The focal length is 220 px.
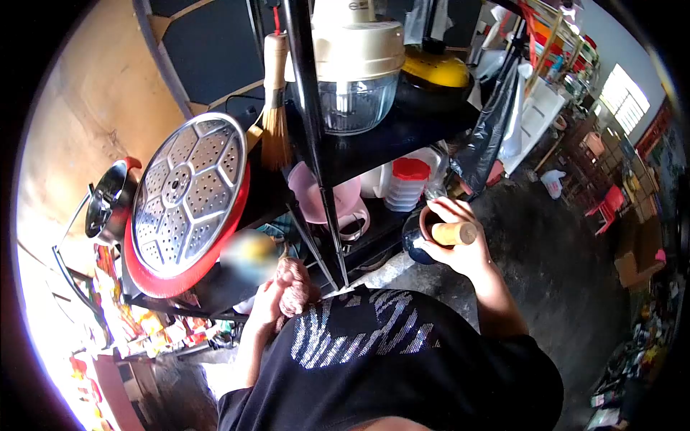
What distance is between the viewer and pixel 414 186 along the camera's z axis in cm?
67.4

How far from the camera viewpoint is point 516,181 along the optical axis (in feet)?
5.85

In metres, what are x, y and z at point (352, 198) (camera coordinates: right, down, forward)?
(-0.009, -0.065, 0.612)

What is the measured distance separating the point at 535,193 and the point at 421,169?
2.09 metres

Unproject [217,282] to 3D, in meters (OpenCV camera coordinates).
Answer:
(-0.485, 0.212, 0.642)

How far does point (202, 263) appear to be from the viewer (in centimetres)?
23.7

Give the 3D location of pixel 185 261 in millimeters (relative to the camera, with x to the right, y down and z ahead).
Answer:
(-242, 57, 241)

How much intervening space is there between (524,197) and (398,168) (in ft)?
6.35

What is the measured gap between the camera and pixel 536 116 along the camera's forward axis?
121.2cm

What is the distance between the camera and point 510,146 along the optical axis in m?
0.45

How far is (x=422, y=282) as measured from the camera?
1.45 metres

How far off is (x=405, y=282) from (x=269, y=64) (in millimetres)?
1429

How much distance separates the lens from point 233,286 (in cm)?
63.3

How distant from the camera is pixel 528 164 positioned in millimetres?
1696

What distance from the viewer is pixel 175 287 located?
21.7 centimetres

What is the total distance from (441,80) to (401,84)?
85 mm
